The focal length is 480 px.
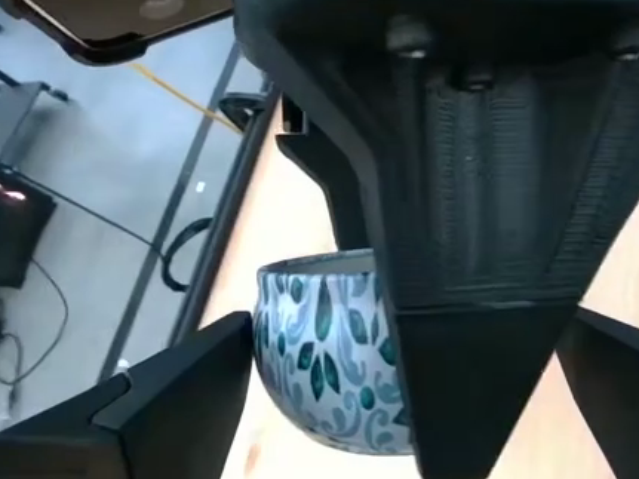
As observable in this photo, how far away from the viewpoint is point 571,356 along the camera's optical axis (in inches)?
3.79

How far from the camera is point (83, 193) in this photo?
2287mm

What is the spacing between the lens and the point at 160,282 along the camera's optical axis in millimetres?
1802

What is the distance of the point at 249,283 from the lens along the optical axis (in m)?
0.538

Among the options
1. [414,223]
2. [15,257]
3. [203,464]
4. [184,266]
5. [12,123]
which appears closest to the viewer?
[414,223]

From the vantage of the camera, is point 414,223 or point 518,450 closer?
point 414,223

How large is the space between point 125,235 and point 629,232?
201.4cm

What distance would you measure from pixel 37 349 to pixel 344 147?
227.1 cm

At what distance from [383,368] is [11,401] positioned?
2290 millimetres

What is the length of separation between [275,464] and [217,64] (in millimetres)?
2112

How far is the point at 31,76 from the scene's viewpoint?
3.051m

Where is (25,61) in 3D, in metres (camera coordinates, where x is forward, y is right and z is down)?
(3.193, -1.864, -1.136)

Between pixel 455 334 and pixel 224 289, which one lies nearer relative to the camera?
pixel 455 334

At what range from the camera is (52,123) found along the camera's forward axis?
8.883 ft

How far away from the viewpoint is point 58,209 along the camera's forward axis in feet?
7.632

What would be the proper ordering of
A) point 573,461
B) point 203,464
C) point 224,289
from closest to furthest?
point 203,464, point 573,461, point 224,289

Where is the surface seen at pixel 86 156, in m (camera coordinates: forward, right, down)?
(2.409, -1.121, -0.402)

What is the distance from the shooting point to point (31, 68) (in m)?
3.097

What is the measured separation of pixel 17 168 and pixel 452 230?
3.032 metres

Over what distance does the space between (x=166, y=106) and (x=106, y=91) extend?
53.9 cm

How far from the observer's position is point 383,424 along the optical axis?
0.267 feet

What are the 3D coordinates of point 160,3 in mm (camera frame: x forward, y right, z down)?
(105, -34, -51)

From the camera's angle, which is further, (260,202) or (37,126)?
(37,126)
